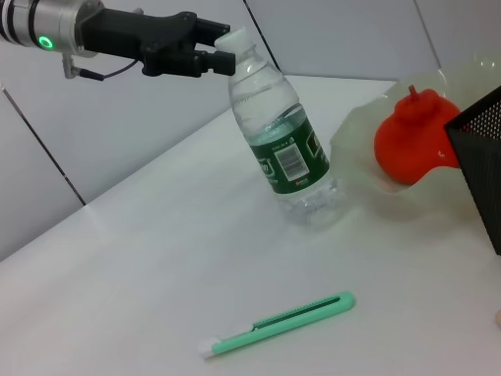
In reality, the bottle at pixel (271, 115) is 58 mm wide.
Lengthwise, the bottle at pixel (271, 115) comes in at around 195 mm.
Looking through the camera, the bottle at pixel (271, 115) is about 524 mm away.
